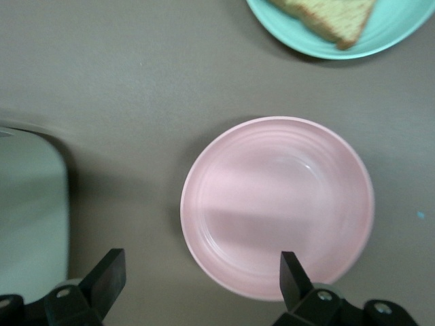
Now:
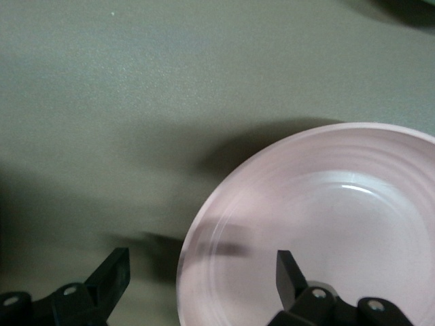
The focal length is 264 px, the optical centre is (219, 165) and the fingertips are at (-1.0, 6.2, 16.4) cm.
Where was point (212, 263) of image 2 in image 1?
[199, 221]
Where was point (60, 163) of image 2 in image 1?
[112, 148]
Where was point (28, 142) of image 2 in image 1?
[94, 136]
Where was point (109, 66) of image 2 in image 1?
[139, 92]
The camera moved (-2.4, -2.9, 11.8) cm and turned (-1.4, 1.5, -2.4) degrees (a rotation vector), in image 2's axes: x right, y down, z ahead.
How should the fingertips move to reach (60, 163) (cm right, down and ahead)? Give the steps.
In image 1: (112, 148)
Lens distortion: small
With the camera's turn undone = (112, 148) rotated by (1.4, -1.5, 2.4) degrees = (105, 137)
Shift in x = 105 - 60 = 45 px
Pixels from centre = 105 - 219 = -114 px
Depth = (focal length * move right - pixels from centre * move ahead) / shift = (264 * (-2.4) - (-114) * 11.8) / 45 = (-633.6 - (-1345.2)) / 45 = 711.6 / 45 = 15.8 cm
Right of the camera = (x - centre x) * depth / focal length = (60 - 219) * 15.8 / 264 = -9.5 cm
Down from the camera = (y - centre y) * depth / focal length = (163 - 165) * 15.8 / 264 = -0.1 cm
Offset = (right, down, depth) - fingertips = (-9.5, -0.1, 15.8) - (-1.0, 6.2, 16.4) = (-8.5, -6.3, -0.6) cm
Between the fingers? no
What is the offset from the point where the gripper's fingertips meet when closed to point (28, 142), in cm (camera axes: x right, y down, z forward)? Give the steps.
In image 1: (94, 136)
Lens distortion: small
With the camera's turn undone = (94, 136) rotated by (1.4, -1.5, 2.4) degrees = (86, 124)
Shift in x = 86 - 28 = 58 px
Pixels from centre = 86 - 219 = -133 px
Depth = (focal length * move right - pixels from centre * move ahead) / shift = (264 * (-2.4) - (-133) * 11.8) / 58 = (-633.6 - (-1569.4)) / 58 = 935.8 / 58 = 16.1 cm
Right of the camera ~ -11.8 cm
Down from the camera ~ -1.5 cm
Offset = (right, down, depth) - fingertips = (-11.8, -1.5, 16.1) - (-1.0, 6.2, 16.4) = (-10.8, -7.7, -0.3) cm
Between the fingers? no
